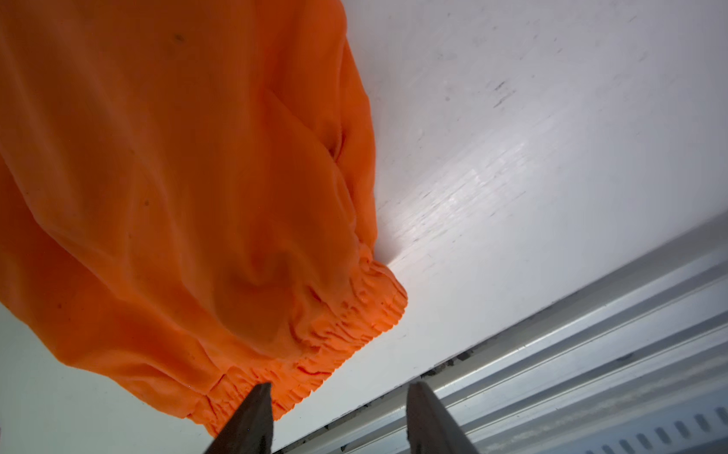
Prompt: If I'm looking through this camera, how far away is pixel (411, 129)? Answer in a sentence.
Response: Pixel (411, 129) lies at roughly 144 millimeters from the camera.

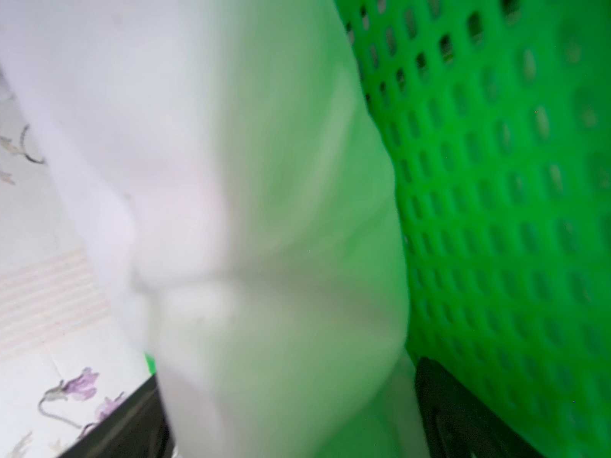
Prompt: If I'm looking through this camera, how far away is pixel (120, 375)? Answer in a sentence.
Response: Pixel (120, 375) lies at roughly 143 millimeters from the camera.

